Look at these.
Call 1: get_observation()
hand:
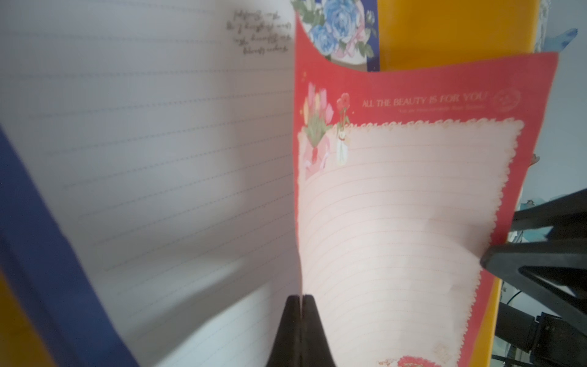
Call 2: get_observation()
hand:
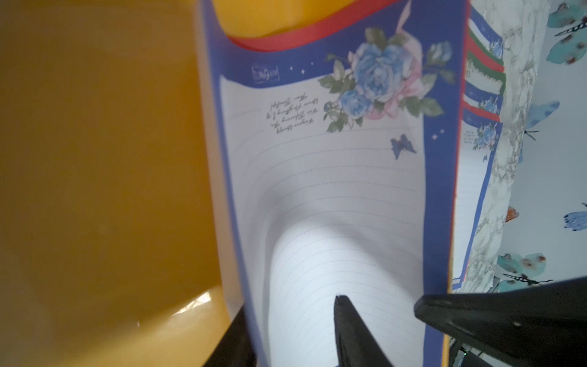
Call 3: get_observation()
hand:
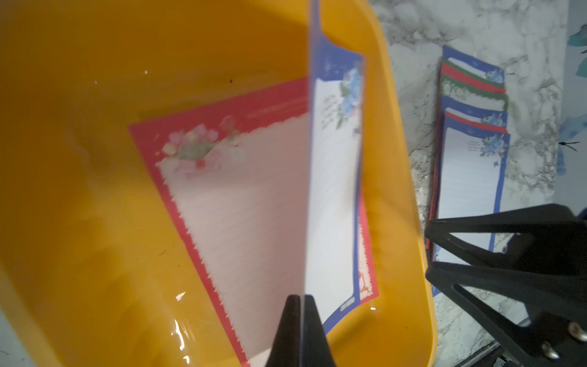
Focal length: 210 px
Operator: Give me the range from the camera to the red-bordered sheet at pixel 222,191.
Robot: Roughly 16.8 cm from the viewpoint.
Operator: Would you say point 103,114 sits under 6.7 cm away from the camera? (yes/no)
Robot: no
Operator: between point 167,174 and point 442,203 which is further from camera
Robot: I'd go with point 442,203.
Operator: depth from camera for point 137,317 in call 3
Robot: That's 15.0 cm.
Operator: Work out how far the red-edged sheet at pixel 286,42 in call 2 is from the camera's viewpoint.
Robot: It's 10.3 cm away.
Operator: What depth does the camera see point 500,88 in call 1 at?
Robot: Roughly 10.5 cm.
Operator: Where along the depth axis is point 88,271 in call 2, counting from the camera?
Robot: 7.9 cm or so.
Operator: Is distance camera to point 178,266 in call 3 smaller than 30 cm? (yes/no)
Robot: yes
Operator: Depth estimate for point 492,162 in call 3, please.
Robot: Maybe 35.0 cm.
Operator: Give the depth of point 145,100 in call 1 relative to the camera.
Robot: Close to 6.6 cm.
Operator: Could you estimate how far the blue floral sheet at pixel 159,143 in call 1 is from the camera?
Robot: It's about 7.0 cm away.
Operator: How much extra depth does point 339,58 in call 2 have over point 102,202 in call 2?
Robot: 2.9 cm, approximately.
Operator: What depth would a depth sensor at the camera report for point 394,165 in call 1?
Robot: I'd say 12.3 cm.
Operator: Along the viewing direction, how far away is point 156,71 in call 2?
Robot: It's about 8.1 cm away.
